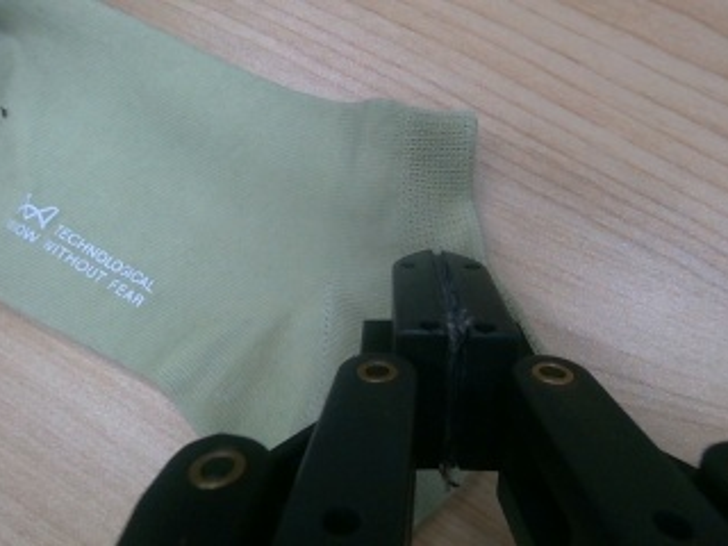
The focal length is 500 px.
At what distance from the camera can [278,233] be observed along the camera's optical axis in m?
0.121

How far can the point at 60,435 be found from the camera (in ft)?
0.368

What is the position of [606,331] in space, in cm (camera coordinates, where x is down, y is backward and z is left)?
(1.3, -11.0, -5.5)

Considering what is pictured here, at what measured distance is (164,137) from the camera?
0.428 ft

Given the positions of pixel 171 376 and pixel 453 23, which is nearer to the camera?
pixel 171 376

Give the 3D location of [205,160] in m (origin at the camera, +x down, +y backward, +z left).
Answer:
(-0.029, -0.128, 0.040)

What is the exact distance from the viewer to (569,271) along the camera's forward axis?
11.4 centimetres

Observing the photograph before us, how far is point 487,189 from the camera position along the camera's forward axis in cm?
12.0

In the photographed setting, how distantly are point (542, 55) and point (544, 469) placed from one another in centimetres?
11.1

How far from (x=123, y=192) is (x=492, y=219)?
0.091 meters

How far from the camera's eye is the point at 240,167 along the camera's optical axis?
0.127 metres

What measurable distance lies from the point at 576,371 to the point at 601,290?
0.157 ft

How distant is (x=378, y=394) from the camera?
6.7 centimetres

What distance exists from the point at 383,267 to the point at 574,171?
0.191 ft

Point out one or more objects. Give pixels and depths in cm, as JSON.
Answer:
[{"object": "sock", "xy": [187, 194], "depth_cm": 12.6}]

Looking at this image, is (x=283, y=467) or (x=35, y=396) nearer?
(x=283, y=467)

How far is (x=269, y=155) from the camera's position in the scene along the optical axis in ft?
0.417

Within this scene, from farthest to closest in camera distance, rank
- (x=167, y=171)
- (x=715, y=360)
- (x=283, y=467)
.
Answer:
(x=167, y=171) > (x=715, y=360) > (x=283, y=467)
